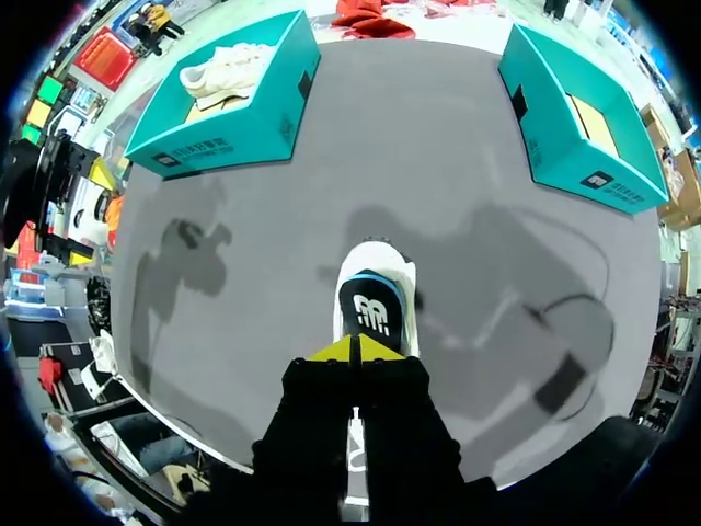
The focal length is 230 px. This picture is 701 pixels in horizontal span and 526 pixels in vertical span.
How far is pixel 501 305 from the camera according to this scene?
27.3 centimetres

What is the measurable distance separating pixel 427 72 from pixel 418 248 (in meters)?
0.35

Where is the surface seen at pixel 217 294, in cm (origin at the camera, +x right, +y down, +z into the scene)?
(-22.9, 6.9, 34.1)

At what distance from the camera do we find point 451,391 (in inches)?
10.57

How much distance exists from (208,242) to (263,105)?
0.25m

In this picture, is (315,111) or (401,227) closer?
(401,227)

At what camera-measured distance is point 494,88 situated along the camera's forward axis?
0.31 metres

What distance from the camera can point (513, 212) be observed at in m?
0.28

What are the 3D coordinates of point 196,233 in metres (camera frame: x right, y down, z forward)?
(-0.294, -0.036, 0.364)

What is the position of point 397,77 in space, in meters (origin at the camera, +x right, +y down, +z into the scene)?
(0.083, -0.332, 0.341)

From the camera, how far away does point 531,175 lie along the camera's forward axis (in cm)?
28.2

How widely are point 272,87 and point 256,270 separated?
26.9cm

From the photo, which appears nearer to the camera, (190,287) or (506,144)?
(506,144)

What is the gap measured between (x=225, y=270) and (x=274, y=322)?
12.4 centimetres

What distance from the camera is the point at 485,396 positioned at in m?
0.26

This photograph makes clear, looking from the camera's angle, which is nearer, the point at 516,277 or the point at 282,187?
the point at 516,277

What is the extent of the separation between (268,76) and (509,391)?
0.57 m

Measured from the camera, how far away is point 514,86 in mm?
268

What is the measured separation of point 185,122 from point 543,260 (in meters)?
0.83

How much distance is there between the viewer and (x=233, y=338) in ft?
1.07

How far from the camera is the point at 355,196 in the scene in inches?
12.74
